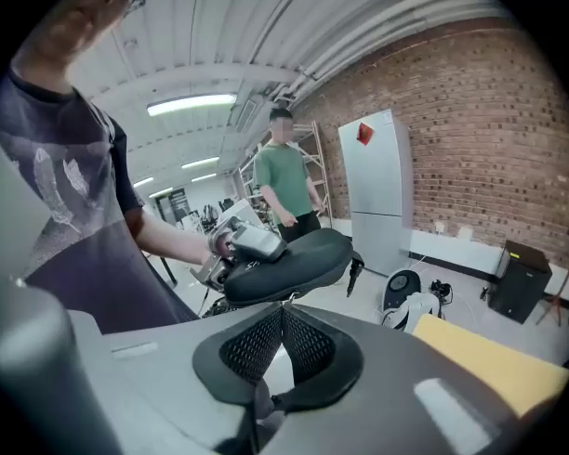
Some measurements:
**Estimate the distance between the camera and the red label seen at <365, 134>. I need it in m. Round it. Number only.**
0.98

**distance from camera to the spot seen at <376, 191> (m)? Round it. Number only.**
1.11

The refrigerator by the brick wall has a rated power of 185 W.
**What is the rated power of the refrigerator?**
185 W

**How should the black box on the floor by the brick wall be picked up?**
With both hands, supporting its base

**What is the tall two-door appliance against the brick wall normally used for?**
It is normally used to keep food and drinks cold.

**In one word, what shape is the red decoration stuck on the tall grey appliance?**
Diamond

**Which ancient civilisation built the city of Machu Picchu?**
The Inca

